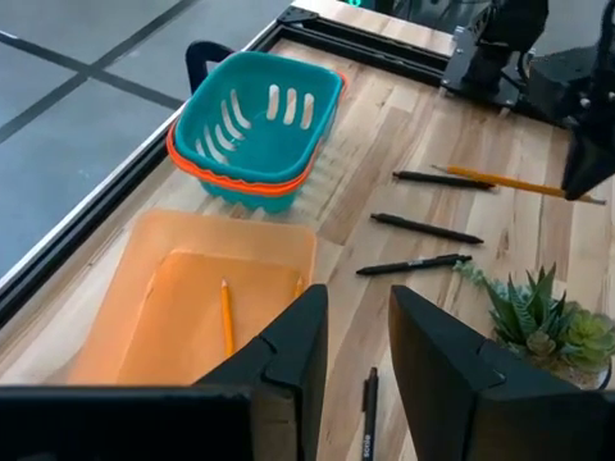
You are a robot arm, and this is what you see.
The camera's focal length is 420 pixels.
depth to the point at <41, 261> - 0.46 metres
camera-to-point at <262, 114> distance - 0.63 metres
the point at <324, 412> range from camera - 0.40 metres
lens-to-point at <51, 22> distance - 2.32 metres
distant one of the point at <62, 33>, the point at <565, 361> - the point at <62, 33>
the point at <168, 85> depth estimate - 2.06 metres
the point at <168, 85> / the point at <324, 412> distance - 2.00 metres
